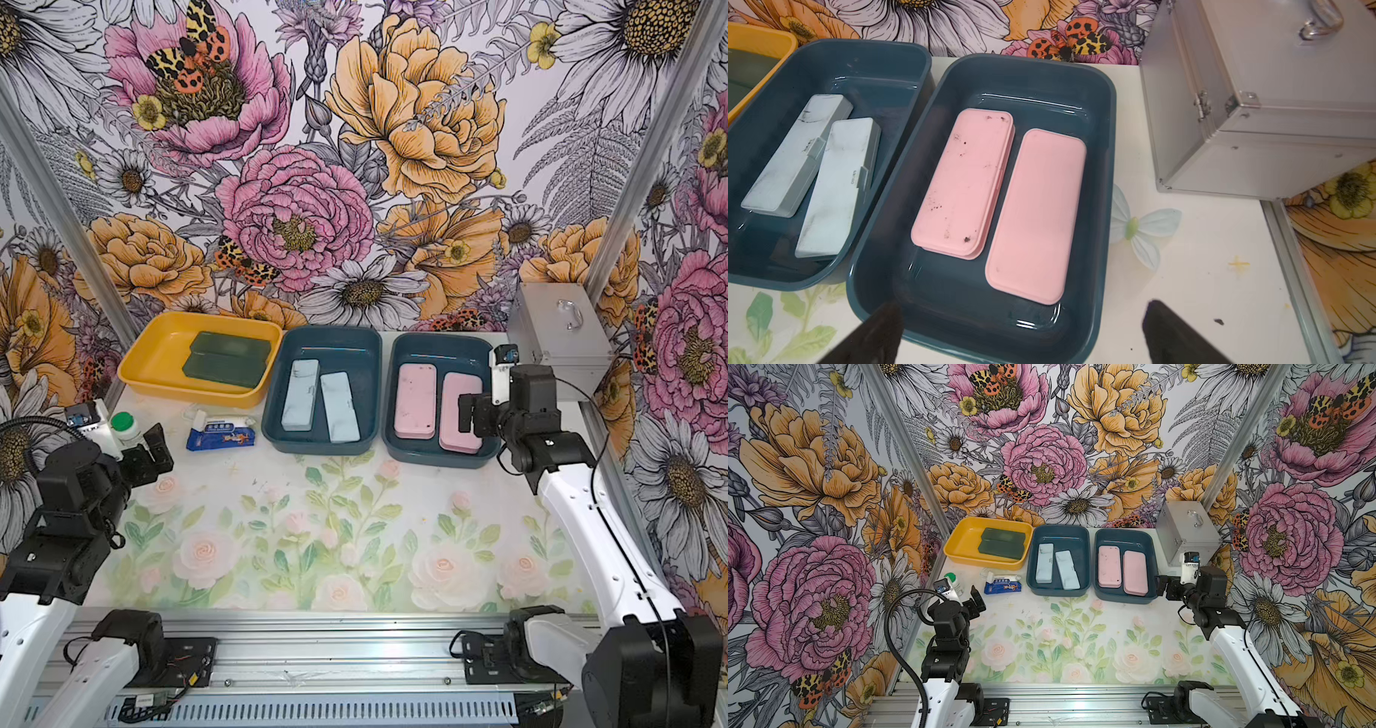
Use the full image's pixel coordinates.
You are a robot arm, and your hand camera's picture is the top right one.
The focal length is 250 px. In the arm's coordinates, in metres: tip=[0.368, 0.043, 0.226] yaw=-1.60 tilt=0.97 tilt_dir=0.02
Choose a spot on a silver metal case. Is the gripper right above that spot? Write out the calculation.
Silver metal case: at (1272, 78)
Going straight down, the gripper lands at: (1035, 314)
Error right in the picture ~ 0.214 m
Error up in the picture ~ 0.171 m
Picture right, in the arm's axes = (cos(yaw), sin(yaw)) = (cos(-1.60), sin(-1.60)) = (-0.029, -1.000)
Picture up, in the arm's axes = (-sin(yaw), cos(yaw)) = (1.000, -0.029)
Move = error right * picture right + error up * picture up = 0.214 * (-0.029, -1.000) + 0.171 * (1.000, -0.029) = (0.165, -0.219) m
Target = tip + move = (0.368, 0.043) + (0.165, -0.219) = (0.533, -0.176) m
Distance to move = sqrt(0.165**2 + (-0.219)**2) = 0.274 m
Lined up (within 0.02 m)? 0.274 >= 0.02, so no
